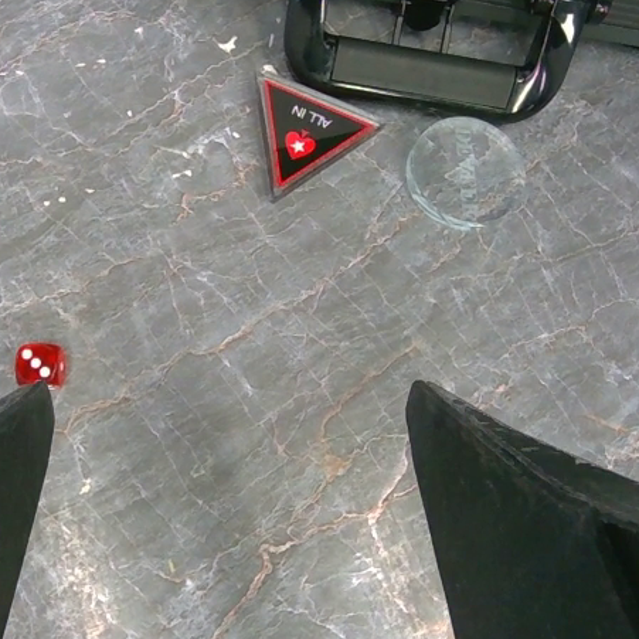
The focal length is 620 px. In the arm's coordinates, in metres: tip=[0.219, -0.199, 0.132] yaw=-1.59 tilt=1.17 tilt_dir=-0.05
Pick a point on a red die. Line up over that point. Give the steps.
Red die: pixel (41, 356)
Spot straight below the gripper: (210, 446)
Gap right in the image ~ -0.070 m
Gap up in the image ~ 0.035 m
Image right, in the arm's axes = (cos(yaw), sin(yaw)) = (cos(-1.59), sin(-1.59)) = (-0.019, -1.000)
Image up, in the arm's axes = (-sin(yaw), cos(yaw)) = (1.000, -0.019)
Move = gap right * image right + gap up * image up = -0.070 * (-0.019, -1.000) + 0.035 * (1.000, -0.019) = (0.036, 0.069) m
New position = tip + move = (0.219, -0.199) + (0.036, 0.069) = (0.255, -0.130) m
Length of the move = sqrt(0.036**2 + 0.069**2) = 0.078 m
Lined up to begin with (within 0.02 m)? 0.078 >= 0.02, so no
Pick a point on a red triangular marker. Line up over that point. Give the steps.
Red triangular marker: pixel (313, 123)
Spot straight below the gripper: (210, 446)
Gap right in the image ~ 0.049 m
Gap up in the image ~ 0.153 m
Image right, in the arm's axes = (cos(yaw), sin(yaw)) = (cos(-1.59), sin(-1.59)) = (-0.019, -1.000)
Image up, in the arm's axes = (-sin(yaw), cos(yaw)) = (1.000, -0.019)
Move = gap right * image right + gap up * image up = 0.049 * (-0.019, -1.000) + 0.153 * (1.000, -0.019) = (0.152, -0.052) m
New position = tip + move = (0.219, -0.199) + (0.152, -0.052) = (0.371, -0.251) m
Length of the move = sqrt(0.152**2 + (-0.052)**2) = 0.161 m
Lined up to begin with (within 0.02 m)? 0.161 >= 0.02, so no
